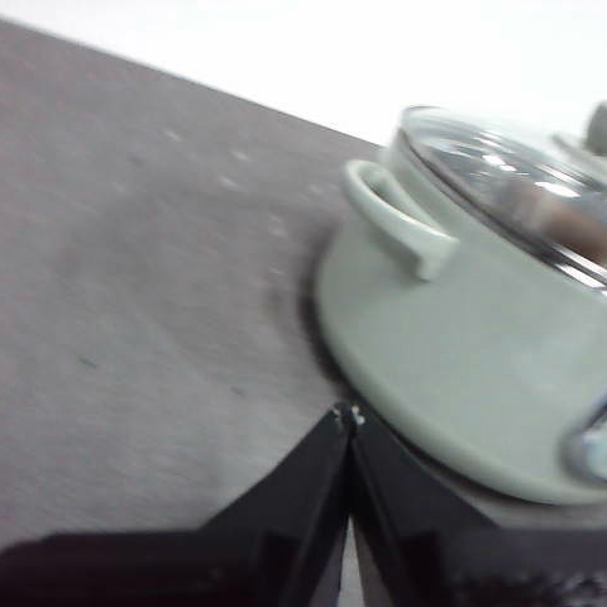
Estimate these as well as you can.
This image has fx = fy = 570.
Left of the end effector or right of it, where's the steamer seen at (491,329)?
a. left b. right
b
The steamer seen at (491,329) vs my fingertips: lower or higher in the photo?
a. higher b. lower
a
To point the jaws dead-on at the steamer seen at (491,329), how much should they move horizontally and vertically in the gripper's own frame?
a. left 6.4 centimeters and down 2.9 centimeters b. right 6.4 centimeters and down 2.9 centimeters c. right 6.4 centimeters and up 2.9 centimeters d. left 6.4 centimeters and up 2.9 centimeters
b
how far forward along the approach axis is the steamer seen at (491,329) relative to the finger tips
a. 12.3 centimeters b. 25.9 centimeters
a
